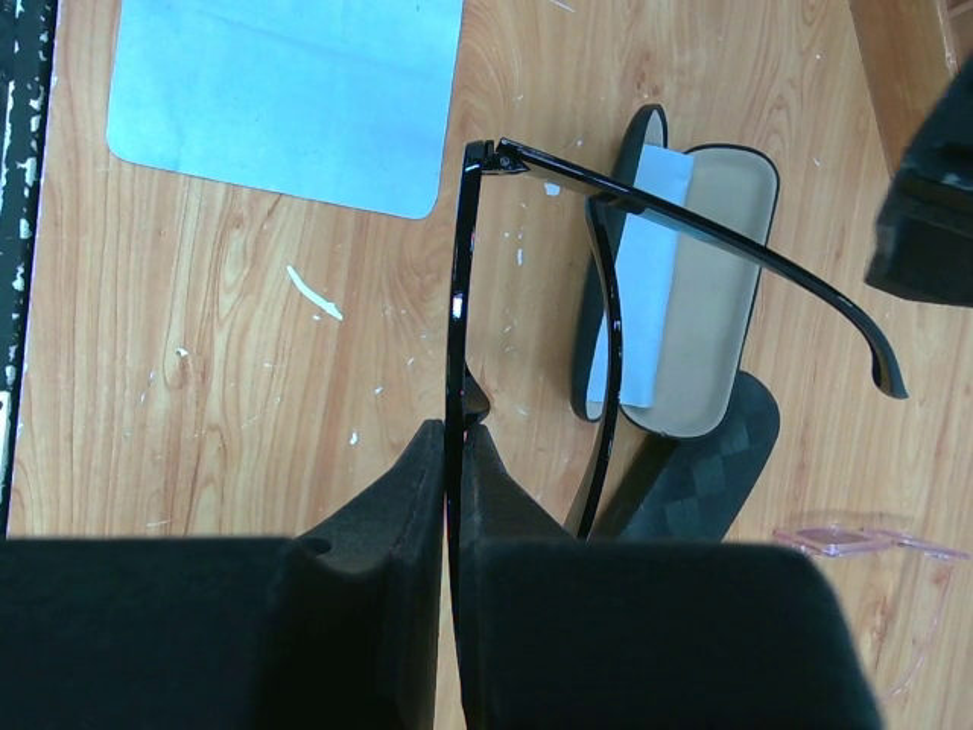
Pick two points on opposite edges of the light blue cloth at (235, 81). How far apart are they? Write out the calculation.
Real size ≈ 14.1 cm
Opposite edges: (115, 65), (447, 110)
Apparent size = sqrt((447 - 115)^2 + (110 - 65)^2) = 335 px
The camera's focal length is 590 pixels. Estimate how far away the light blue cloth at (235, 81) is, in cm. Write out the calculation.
Depth = focal length * real size / apparent size = 590 * 14.1 / 335 = 24.8 cm
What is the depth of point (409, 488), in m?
0.099
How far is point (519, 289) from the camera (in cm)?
31.3
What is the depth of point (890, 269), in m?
0.143
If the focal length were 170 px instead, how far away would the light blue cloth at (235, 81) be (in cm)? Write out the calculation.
Depth = focal length * real size / apparent size = 170 * 14.1 / 335 = 7.2 cm
